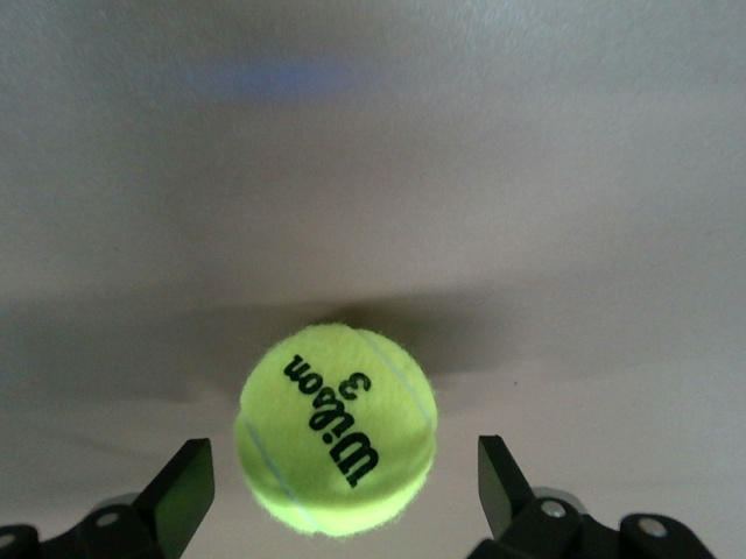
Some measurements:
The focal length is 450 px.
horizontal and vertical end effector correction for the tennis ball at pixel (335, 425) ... left 0 centimeters; up 2 centimeters
